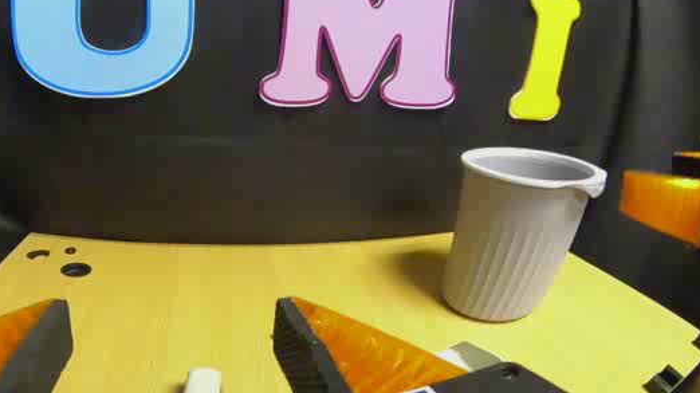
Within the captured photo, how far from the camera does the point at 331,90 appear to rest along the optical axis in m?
0.644

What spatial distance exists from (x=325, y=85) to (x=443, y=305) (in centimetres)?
42.3

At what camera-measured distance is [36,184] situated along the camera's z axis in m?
0.556

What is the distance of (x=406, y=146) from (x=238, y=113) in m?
0.292

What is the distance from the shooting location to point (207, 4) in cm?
51.4

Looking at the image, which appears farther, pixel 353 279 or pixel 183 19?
pixel 353 279

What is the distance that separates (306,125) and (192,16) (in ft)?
0.841

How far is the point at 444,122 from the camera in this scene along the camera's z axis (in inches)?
28.22

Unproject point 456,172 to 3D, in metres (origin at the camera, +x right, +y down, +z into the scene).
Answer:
(0.197, -0.040, 0.773)

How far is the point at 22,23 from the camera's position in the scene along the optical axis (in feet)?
1.358

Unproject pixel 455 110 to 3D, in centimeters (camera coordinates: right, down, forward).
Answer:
(18.6, -15.0, 71.1)

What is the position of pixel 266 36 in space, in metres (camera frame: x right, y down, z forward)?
(-0.111, -0.258, 0.568)

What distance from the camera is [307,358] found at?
0.124m

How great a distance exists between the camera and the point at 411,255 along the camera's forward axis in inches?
31.37

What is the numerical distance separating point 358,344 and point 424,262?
2.178ft

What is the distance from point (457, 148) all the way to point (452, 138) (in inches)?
0.94

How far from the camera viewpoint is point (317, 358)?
4.67 inches

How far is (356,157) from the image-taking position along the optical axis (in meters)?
0.717

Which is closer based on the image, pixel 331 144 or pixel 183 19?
pixel 183 19

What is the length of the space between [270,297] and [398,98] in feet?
1.294
